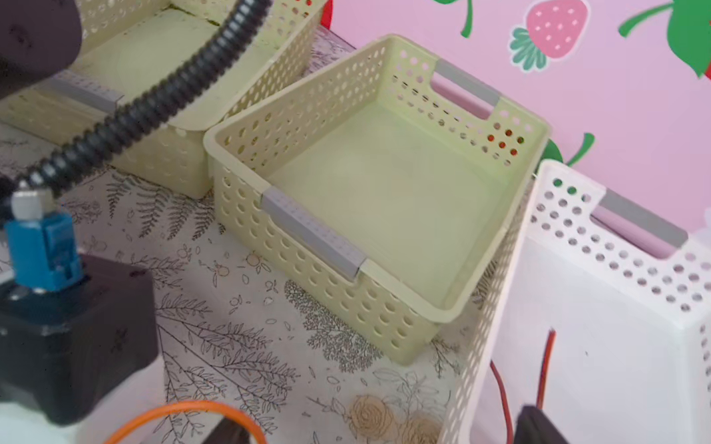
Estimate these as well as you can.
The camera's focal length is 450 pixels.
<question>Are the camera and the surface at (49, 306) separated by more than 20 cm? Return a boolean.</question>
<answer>False</answer>
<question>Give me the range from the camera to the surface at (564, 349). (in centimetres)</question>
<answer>38.2</answer>
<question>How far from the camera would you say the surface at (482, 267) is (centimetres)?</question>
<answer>30.6</answer>
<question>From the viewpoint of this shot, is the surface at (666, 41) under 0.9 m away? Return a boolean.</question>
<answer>True</answer>
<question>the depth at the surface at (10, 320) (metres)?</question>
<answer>0.109</answer>
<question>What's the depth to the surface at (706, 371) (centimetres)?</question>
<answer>38.3</answer>
